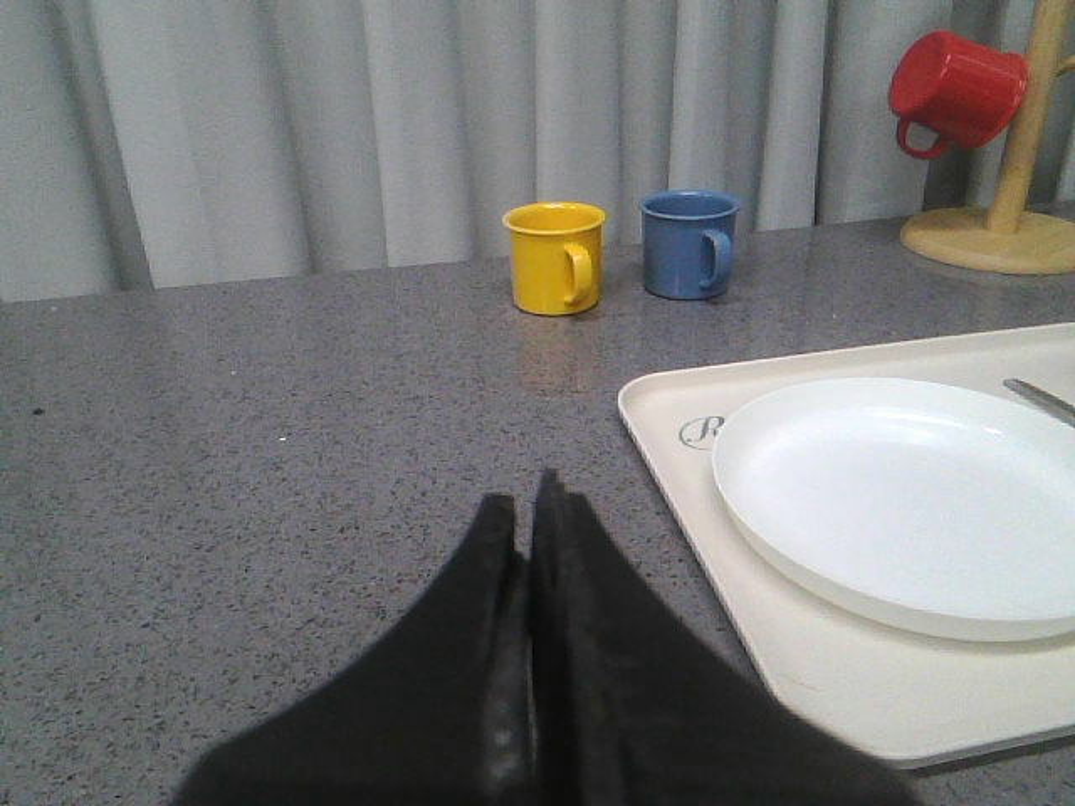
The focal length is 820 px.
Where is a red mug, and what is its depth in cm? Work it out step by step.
Pixel: (958, 88)
Edge pixels: (893, 81), (1010, 119)
Apparent size = sqrt((1010 - 893)^2 + (119 - 81)^2) = 123 px
Physical size: about 9.2 cm
Distance from the camera = focal length * physical size / apparent size = 820 * 9.2 / 123 = 61.3 cm
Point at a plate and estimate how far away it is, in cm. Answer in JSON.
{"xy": [912, 502], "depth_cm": 38.5}
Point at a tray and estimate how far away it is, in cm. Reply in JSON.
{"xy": [916, 701], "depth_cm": 28.8}
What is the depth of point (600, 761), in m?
0.067
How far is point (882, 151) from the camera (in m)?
0.773
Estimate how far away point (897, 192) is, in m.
0.790
